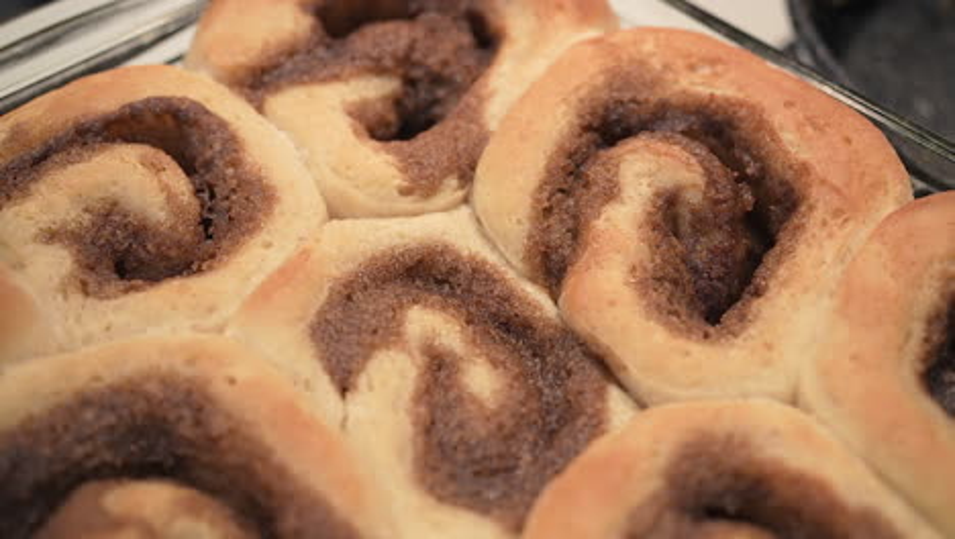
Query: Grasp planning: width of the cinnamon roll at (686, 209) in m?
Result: I'd say 0.076m.
